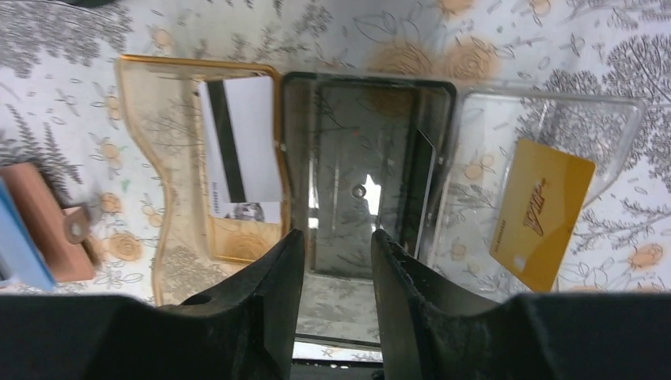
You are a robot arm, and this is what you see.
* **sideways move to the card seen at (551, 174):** Right: 12 cm.
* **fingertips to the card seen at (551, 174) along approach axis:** 5 cm.
